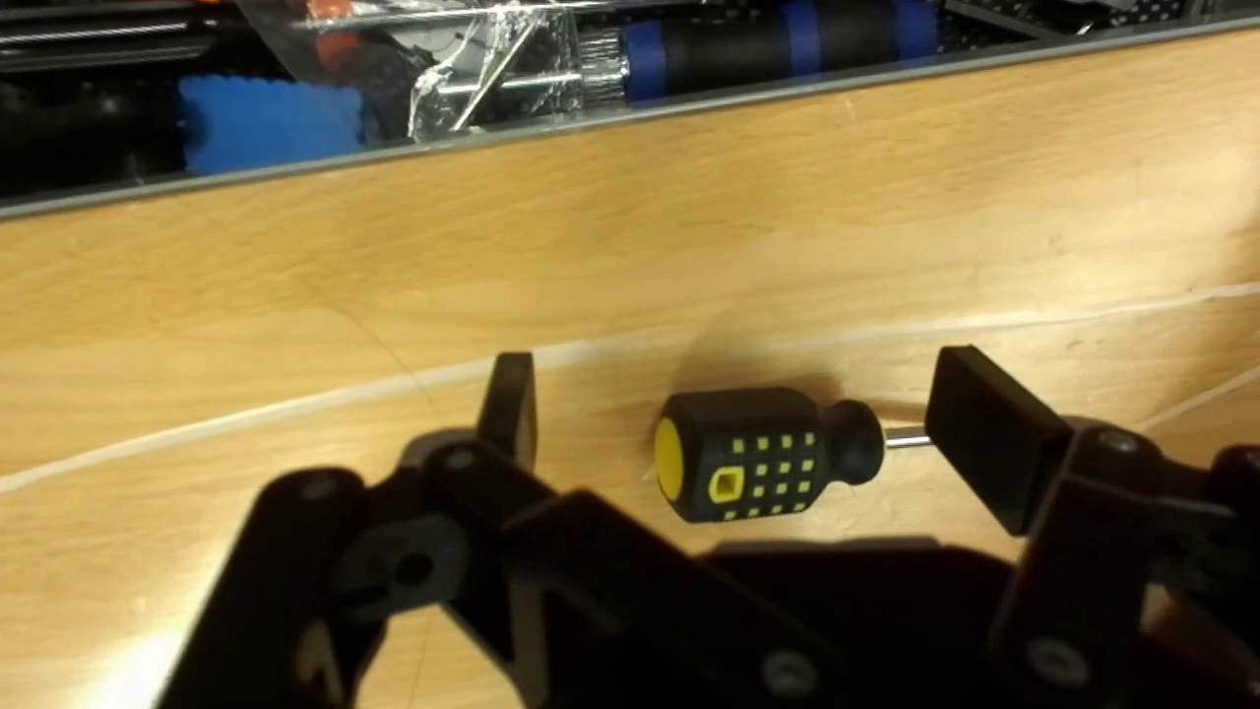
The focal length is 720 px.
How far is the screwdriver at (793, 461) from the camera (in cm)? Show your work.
Real span ≈ 3.8 cm
Endpoints: (788, 388), (797, 512)
Span in pixels = √((797 - 788)² + (512 - 388)²) = 124 px
Distance = focal length · real span / span in pixels = 720 · 3.8 / 124 = 22.1 cm
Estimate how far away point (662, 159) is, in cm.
21.2
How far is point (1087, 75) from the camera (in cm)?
21.3
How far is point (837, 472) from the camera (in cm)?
21.9
